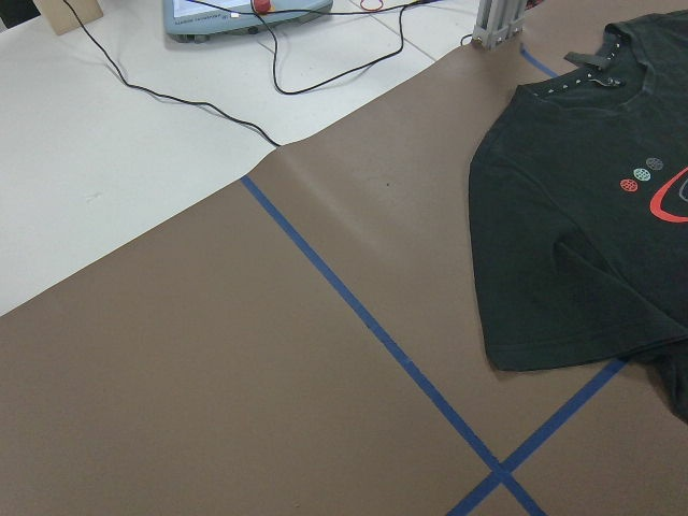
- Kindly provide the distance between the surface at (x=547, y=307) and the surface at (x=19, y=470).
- 48.4 centimetres
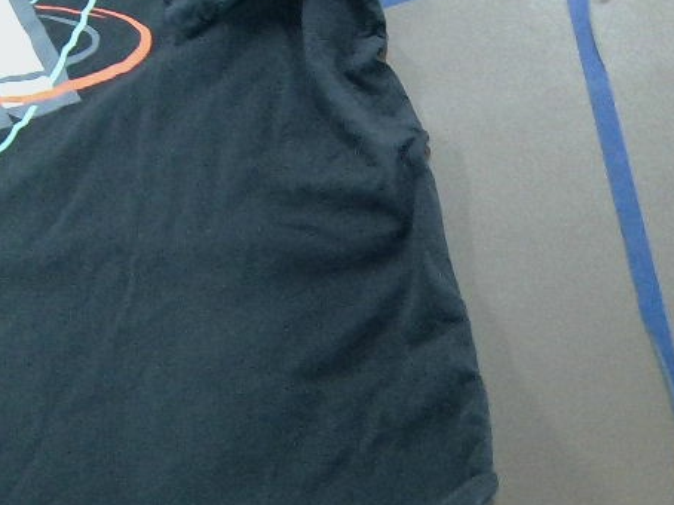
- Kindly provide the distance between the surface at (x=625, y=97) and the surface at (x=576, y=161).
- 3.7 centimetres
